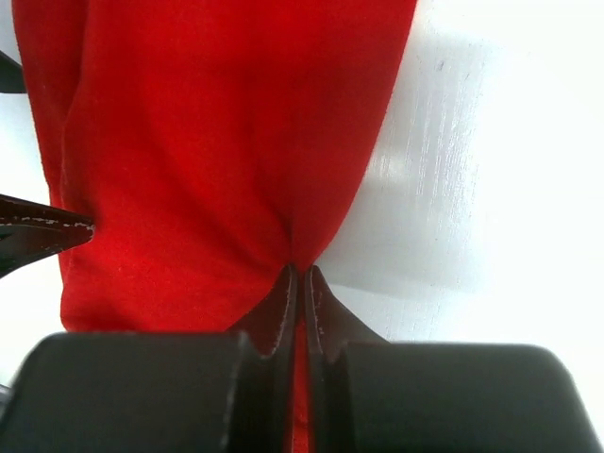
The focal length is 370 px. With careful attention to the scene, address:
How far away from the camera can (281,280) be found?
0.123 metres

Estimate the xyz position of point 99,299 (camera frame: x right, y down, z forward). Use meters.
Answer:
(-0.101, 0.034, 0.181)

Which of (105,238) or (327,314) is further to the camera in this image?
(105,238)

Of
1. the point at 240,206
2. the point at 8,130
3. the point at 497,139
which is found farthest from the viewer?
the point at 8,130

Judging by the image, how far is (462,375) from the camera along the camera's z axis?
0.032 m

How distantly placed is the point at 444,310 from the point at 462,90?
80mm

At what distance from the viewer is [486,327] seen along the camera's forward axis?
13.9cm

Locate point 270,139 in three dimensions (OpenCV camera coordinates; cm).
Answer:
(-1.3, -3.5, 14.1)

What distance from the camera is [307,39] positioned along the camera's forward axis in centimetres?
12.6

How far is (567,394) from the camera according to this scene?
31mm

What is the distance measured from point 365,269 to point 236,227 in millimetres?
56

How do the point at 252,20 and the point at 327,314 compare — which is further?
the point at 252,20

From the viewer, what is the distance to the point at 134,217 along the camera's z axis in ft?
0.538

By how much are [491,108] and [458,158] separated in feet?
0.062

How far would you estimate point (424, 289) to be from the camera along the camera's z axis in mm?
143

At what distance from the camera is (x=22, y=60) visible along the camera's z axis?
16.4cm

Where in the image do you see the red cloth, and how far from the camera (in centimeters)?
[207, 142], 14.8 centimeters

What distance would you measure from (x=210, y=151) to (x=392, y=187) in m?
0.073
